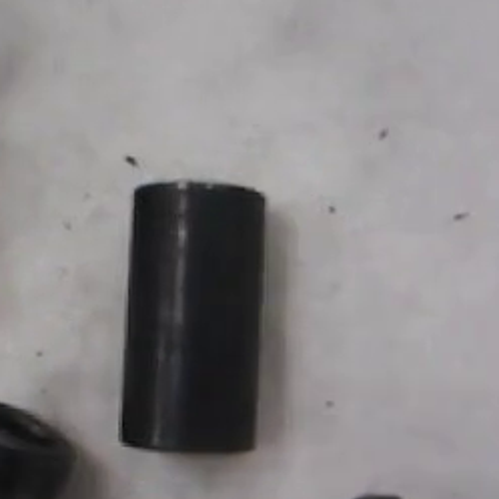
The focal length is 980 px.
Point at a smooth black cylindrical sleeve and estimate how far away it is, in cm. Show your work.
Pixel: (197, 281)
Edge pixels: (187, 452), (201, 182)
Size in pixels = sqrt((201 - 187)^2 + (452 - 182)^2) = 270 px
Physical size ≈ 3.7 cm
Distance = focal length * physical size / size in pixels = 980 * 3.7 / 270 = 13.4 cm
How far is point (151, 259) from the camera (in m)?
0.135
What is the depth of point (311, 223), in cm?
14.5
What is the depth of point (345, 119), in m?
0.144
